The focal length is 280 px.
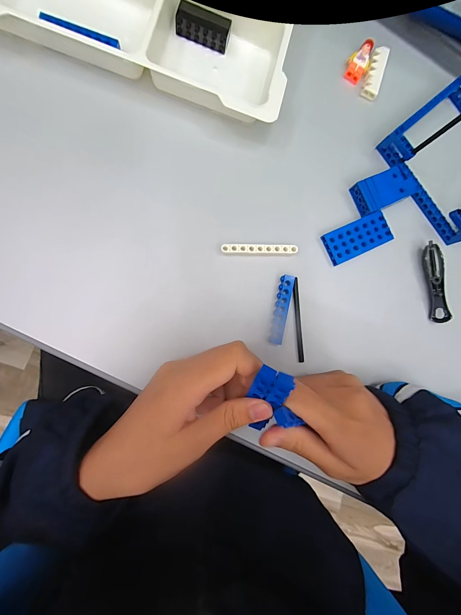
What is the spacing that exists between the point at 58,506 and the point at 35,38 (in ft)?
1.15

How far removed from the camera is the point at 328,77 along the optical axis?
0.935ft

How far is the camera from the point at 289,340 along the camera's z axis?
0.835 feet

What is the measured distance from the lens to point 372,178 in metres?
0.27

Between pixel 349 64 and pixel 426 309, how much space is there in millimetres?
263

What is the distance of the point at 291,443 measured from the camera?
178mm

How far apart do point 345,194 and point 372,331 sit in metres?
0.14

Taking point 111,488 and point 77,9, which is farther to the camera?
point 77,9

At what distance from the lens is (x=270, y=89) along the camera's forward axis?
24.0 centimetres

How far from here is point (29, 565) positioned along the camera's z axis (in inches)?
7.10

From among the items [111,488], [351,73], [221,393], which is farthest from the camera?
[351,73]

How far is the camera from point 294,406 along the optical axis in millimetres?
175

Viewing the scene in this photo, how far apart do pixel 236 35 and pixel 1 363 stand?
2.994ft

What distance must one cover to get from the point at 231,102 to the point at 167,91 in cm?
6.4

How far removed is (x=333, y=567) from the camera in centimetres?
20.9

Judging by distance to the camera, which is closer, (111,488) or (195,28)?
(111,488)

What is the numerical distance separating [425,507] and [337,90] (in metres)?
0.38

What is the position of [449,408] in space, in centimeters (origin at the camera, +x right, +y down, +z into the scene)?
(17.6, 8.2, 22.2)

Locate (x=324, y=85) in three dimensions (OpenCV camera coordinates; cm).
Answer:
(9.7, -23.0, 28.4)

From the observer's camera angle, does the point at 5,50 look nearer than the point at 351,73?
Yes

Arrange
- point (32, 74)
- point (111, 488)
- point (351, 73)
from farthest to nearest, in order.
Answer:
point (351, 73) > point (32, 74) > point (111, 488)

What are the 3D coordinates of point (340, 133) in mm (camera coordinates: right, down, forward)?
(115, -181, 287)

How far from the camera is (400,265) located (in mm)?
281
